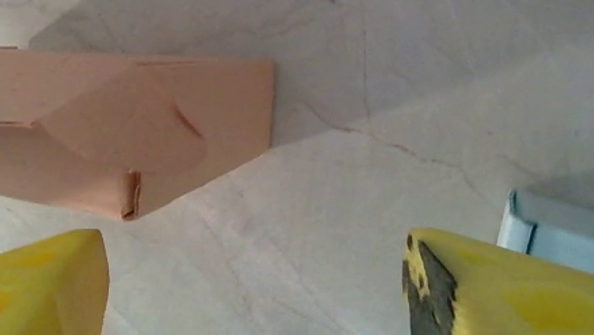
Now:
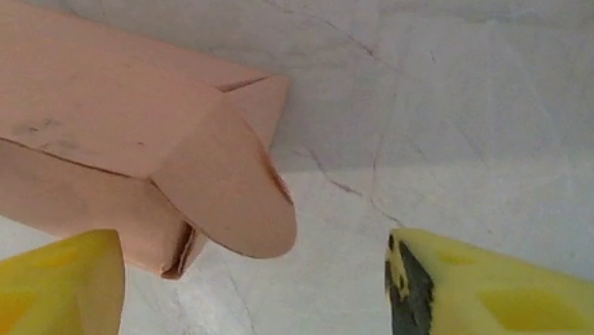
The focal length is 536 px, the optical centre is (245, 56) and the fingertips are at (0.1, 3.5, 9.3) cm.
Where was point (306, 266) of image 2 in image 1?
[331, 211]
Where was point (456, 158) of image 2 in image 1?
[437, 72]
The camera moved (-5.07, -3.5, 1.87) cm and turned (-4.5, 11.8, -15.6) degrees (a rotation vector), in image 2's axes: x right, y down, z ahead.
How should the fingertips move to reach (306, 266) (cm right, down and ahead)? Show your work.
Match in image 1: (331, 211)
Lens distortion: small
With the camera's turn undone = (331, 211) rotated by (4.5, -11.8, 15.6) degrees = (182, 168)
Disparity in x = 182 − 306 = -124 px
Pixels from centre = 182 − 245 = -63 px
Depth = (focal length × move right − pixels from centre × move ahead) ÷ disparity = (536 × (-5.07) − (-63) × 1.87) ÷ (-124) = (-2717.52 − (-117.81)) ÷ (-124) = -2599.71 ÷ (-124) = 21.0 cm
Right of the camera = (x − centre x) × depth ÷ focal length = (306 − 245) × 21.0 ÷ 536 = 2.4 cm
Down from the camera = (y − centre y) × depth ÷ focal length = (266 − 56) × 21.0 ÷ 536 = 8.2 cm
From the fingertips = (right, down, depth) − fingertips = (2.4, 8.2, 21.0) − (0.1, 3.5, 9.3) = (2.3, 4.7, 11.7) cm
Between the fingers? no
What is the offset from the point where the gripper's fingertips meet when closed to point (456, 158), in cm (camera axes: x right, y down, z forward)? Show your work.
Match in image 1: (437, 72)
Lens distortion: small
With the camera's turn undone = (437, 72) rotated by (4.5, -11.8, 15.6) degrees = (315, 64)
Disparity in x = 315 − 456 = -141 px
Pixels from centre = 315 − 245 = 70 px
Depth = (focal length × move right − pixels from centre × move ahead) ÷ disparity = (536 × (-5.07) − 70 × 1.87) ÷ (-141) = (-2717.52 − 130.9) ÷ (-141) = -2848.42 ÷ (-141) = 20.2 cm
Right of the camera = (x − centre x) × depth ÷ focal length = (456 − 245) × 20.2 ÷ 536 = 8.0 cm
Down from the camera = (y − centre y) × depth ÷ focal length = (158 − 56) × 20.2 ÷ 536 = 3.8 cm
From the fingertips = (right, down, depth) − fingertips = (8.0, 3.8, 20.2) − (0.1, 3.5, 9.3) = (7.9, 0.3, 10.9) cm
Between the fingers? no
